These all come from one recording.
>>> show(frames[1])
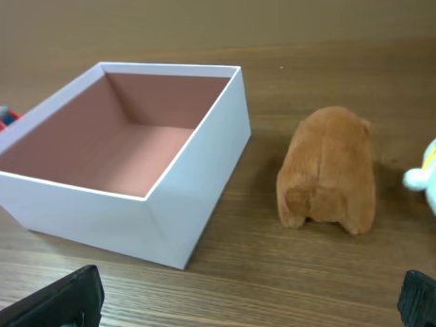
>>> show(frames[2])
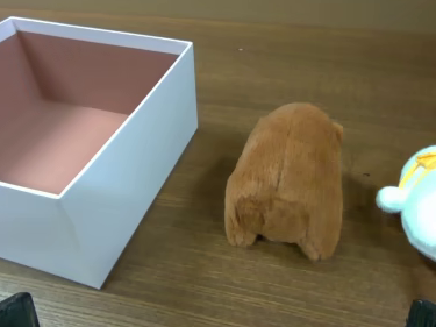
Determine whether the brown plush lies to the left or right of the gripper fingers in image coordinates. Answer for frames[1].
right
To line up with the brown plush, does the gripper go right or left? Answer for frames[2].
right
